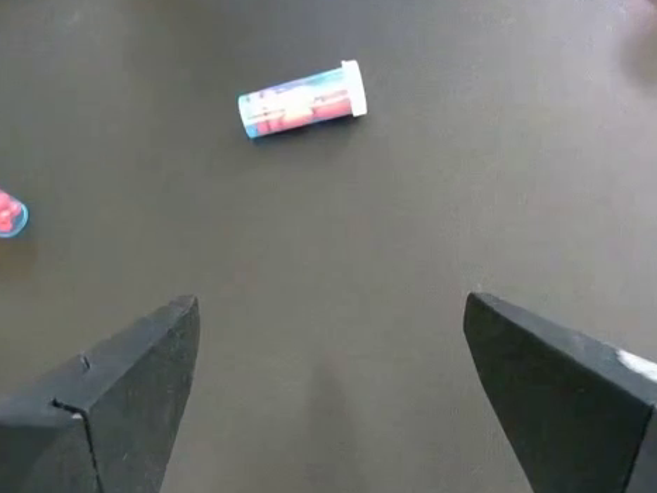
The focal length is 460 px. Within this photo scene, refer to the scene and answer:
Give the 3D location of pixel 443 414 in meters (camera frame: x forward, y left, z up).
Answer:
(0.185, -0.046, -0.067)

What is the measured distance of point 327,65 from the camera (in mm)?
257

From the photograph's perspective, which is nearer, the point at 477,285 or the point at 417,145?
the point at 477,285

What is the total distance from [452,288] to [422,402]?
5.0 centimetres

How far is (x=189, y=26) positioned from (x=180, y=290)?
0.174 metres

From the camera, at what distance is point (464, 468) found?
0.583 ft

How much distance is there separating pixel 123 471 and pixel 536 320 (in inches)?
3.04

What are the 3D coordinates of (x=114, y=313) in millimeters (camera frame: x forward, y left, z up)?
(217, 105, -33)

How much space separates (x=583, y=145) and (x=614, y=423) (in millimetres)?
188

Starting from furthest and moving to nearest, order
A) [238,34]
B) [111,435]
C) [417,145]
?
[238,34] → [417,145] → [111,435]

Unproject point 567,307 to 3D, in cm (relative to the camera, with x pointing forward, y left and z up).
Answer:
(19.5, -9.9, -2.5)

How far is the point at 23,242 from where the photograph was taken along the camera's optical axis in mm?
238

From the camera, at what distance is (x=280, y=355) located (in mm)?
201

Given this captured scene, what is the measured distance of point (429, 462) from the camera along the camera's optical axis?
0.180m

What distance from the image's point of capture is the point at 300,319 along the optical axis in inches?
8.12

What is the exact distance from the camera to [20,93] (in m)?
0.280

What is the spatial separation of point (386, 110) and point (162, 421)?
0.199 meters

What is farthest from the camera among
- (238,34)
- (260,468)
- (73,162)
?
(238,34)

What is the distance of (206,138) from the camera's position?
249 mm

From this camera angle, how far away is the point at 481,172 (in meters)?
0.222

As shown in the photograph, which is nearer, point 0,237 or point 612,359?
point 612,359

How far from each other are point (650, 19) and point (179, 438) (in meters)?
0.308
